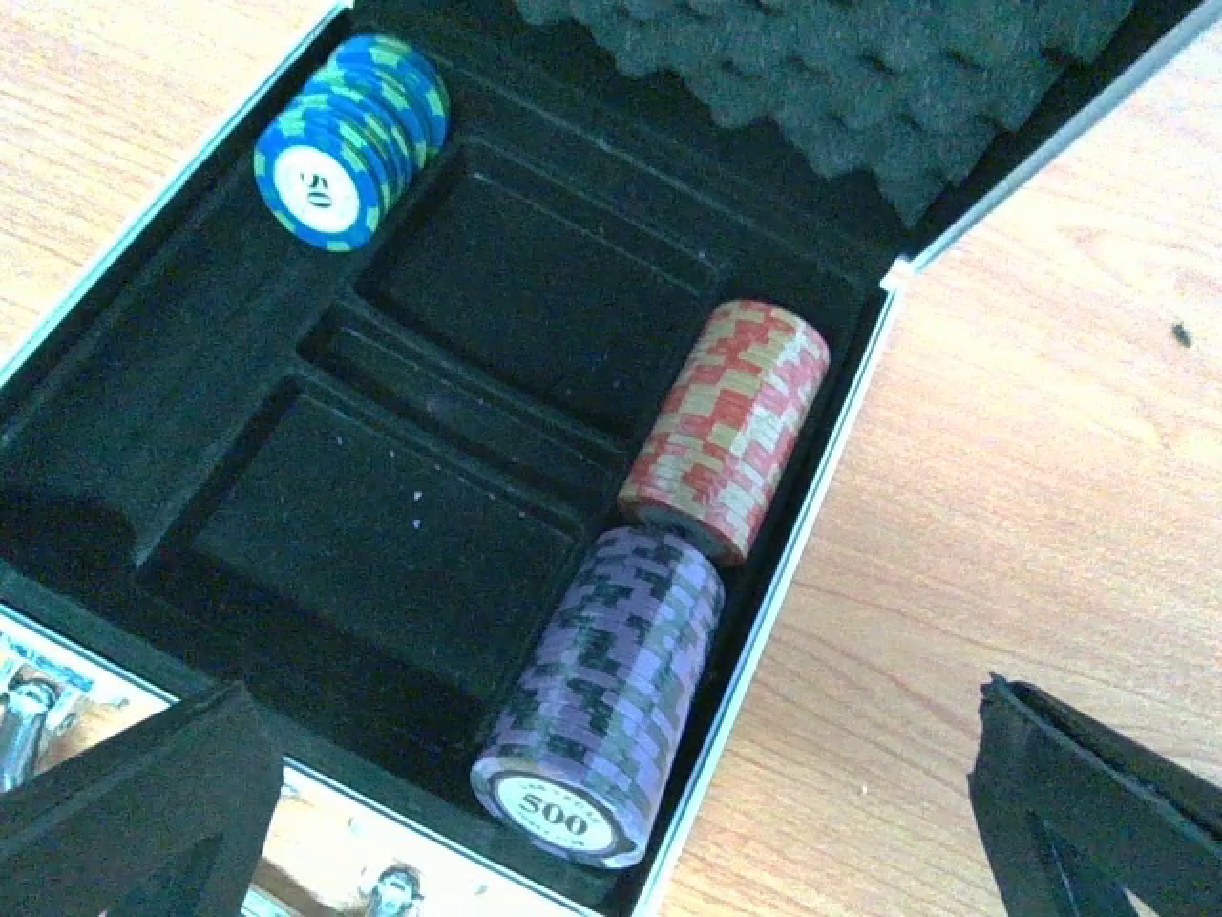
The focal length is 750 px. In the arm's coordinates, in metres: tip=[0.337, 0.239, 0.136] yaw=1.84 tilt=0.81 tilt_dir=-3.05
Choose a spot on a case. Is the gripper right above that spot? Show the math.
Case: pixel (365, 518)
Spot straight below the gripper: (563, 722)
Gap right in the image ≈ -0.054 m
Gap up in the image ≈ 0.055 m
Image right, in the arm's axes = (cos(yaw), sin(yaw)) = (cos(1.84), sin(1.84)) = (-0.266, 0.964)
Image up, in the arm's axes = (-sin(yaw), cos(yaw)) = (-0.964, -0.266)
Move = gap right * image right + gap up * image up = -0.054 * (-0.266, 0.964) + 0.055 * (-0.964, -0.266) = (-0.039, -0.067) m
Target = tip + move = (0.337, 0.239) + (-0.039, -0.067) = (0.298, 0.172) m
Length of the move = sqrt((-0.039)^2 + (-0.067)^2) = 0.078 m
Lined up (within 0.02 m)? 0.078 >= 0.02, so no
